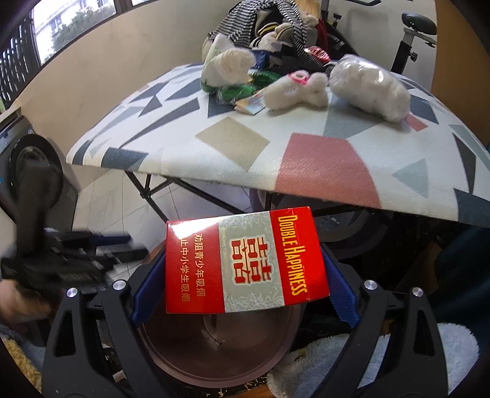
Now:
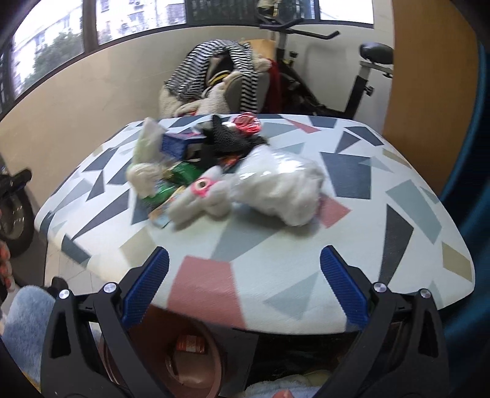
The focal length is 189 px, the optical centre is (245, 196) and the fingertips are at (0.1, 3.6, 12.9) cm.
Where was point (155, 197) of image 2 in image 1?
[240, 91]
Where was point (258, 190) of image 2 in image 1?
[363, 77]
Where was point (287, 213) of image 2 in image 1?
[388, 105]
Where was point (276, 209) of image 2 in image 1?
[378, 99]
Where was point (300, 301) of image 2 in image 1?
[422, 179]
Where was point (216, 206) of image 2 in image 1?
[317, 94]
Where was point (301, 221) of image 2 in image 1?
[400, 114]
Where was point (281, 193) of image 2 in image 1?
[385, 82]
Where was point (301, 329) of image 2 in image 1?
[429, 210]
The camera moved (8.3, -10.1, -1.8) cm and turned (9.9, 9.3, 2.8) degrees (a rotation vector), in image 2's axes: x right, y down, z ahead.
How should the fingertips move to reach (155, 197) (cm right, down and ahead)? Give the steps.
Same point in image 1: (240, 91)
Lens distortion: too large to triangulate
Estimated depth ~ 26.0 cm
Right of the camera ~ -13.5 cm
Down from the camera ~ 0.2 cm
Offset = (right, down, depth) - fingertips = (-13.5, 0.2, 26.0) - (0.1, 3.6, 12.9) = (-13.6, -3.4, 13.1) cm
If I closed now, would that point be between the fingertips? no
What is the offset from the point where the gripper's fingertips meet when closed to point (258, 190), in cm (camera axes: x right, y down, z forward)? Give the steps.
Same point in image 1: (363, 77)
Lens distortion: too large to triangulate
Estimated depth ~ 20.2 cm
Right of the camera = (x - centre x) * depth / focal length = (258 - 245) * 20.2 / 189 = 1.4 cm
Down from the camera = (y - centre y) * depth / focal length = (190 - 196) * 20.2 / 189 = -0.6 cm
Offset = (right, down, depth) - fingertips = (1.4, -0.6, 20.2) - (0.1, 3.6, 12.9) = (1.3, -4.2, 7.3) cm
If I closed now, would that point be between the fingertips? no
